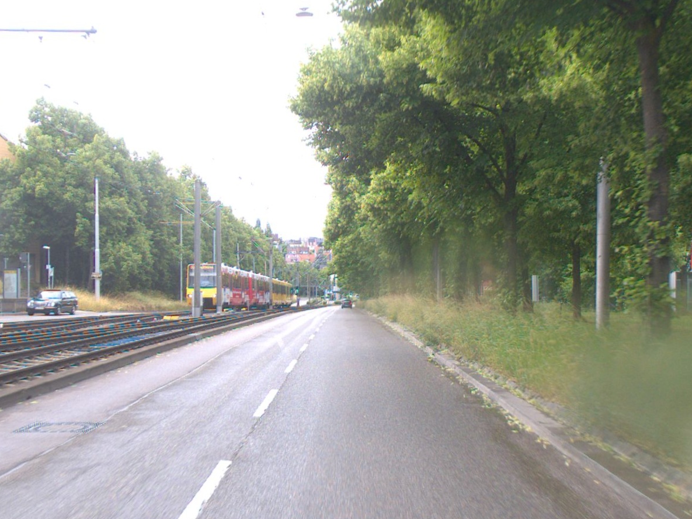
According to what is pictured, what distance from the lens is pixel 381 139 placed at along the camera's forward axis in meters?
23.0

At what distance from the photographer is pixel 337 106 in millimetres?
20105

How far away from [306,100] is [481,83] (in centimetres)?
575

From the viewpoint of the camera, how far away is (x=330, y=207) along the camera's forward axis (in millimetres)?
62561

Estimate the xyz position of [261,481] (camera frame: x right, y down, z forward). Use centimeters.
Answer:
(-68, 171, 763)

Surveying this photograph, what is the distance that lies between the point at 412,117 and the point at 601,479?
16359 mm

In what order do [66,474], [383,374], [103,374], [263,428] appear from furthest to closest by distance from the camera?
1. [383,374]
2. [103,374]
3. [263,428]
4. [66,474]

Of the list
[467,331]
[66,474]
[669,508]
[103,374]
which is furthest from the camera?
[467,331]

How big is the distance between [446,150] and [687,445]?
558 inches

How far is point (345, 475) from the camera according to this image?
788 centimetres

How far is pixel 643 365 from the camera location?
8679 millimetres

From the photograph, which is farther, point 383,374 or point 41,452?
point 383,374

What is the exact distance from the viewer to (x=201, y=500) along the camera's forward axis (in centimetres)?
691

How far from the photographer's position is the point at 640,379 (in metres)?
8.97

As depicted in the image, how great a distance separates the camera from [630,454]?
8.02m

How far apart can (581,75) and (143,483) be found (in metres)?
10.4

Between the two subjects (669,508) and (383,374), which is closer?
(669,508)

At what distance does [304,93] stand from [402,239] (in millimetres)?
32061

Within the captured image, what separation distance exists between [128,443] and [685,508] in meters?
5.37

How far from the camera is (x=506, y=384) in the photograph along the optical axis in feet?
46.8

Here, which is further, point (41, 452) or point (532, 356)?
point (532, 356)

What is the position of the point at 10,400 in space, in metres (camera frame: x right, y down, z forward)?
(-4.11, 1.66, 11.65)

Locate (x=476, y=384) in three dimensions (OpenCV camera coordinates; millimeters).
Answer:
(2151, 1964, 15449)
